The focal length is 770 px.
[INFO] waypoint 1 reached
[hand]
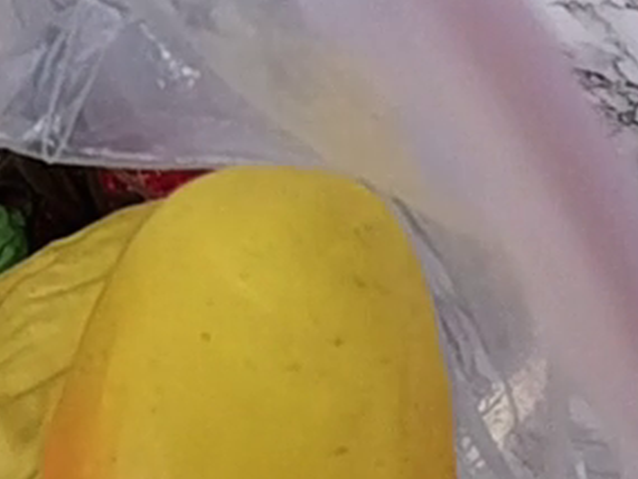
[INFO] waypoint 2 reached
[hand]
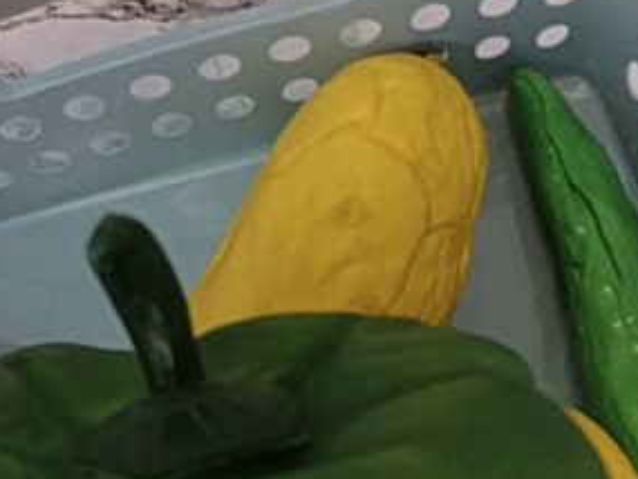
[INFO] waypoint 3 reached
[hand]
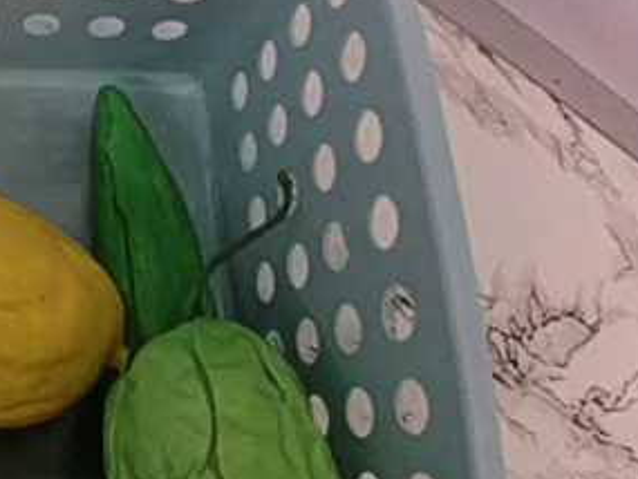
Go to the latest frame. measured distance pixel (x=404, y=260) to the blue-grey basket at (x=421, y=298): 0.7 centimetres
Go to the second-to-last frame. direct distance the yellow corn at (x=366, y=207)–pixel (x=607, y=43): 8.0 centimetres
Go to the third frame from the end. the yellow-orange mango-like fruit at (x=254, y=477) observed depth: 7.3 centimetres
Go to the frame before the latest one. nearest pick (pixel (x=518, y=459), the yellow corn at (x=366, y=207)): pixel (x=518, y=459)
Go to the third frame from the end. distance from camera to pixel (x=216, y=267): 8.1 centimetres
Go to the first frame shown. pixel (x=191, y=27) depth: 28.4 centimetres
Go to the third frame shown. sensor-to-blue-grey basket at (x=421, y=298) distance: 11.7 centimetres
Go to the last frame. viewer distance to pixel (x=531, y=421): 21.6 centimetres
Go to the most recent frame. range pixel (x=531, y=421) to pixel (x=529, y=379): 1.2 centimetres
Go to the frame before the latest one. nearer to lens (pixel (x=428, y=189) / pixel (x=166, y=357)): pixel (x=166, y=357)
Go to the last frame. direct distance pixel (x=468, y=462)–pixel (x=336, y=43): 7.5 centimetres
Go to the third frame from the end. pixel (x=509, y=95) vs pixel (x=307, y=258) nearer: pixel (x=307, y=258)
